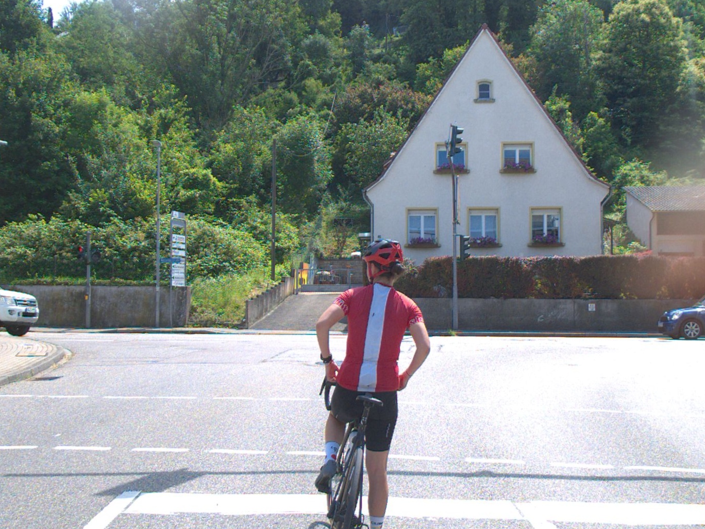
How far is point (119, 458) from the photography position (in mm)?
7074

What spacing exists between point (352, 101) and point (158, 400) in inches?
2322

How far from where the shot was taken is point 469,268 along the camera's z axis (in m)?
29.5

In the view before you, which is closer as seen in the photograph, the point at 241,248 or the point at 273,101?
the point at 241,248

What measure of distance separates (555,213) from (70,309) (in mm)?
19840

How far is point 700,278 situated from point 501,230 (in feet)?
27.9

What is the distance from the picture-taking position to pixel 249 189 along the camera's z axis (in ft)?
178

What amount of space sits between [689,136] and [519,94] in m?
39.7

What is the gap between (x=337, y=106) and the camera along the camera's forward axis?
2698 inches

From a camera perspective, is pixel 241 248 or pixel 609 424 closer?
pixel 609 424

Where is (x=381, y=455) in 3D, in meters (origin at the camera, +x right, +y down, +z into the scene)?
(0.16, 0.98, 4.49)

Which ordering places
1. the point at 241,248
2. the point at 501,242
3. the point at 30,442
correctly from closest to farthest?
1. the point at 30,442
2. the point at 501,242
3. the point at 241,248

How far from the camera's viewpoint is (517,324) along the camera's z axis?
29.2 metres

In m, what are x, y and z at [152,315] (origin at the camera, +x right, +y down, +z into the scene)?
(-7.42, 1.81, 30.82)

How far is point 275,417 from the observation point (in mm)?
9044

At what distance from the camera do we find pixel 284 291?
3871 cm

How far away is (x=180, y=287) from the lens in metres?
30.8

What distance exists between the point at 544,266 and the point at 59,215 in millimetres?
24188

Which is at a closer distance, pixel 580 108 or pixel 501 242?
pixel 501 242

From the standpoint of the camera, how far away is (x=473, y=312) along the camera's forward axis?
2948cm

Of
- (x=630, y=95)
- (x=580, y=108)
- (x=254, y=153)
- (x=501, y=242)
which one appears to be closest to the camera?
(x=501, y=242)

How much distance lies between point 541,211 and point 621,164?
27.8 metres

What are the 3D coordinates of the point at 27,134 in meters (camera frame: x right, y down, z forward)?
(-16.18, -6.16, 41.43)
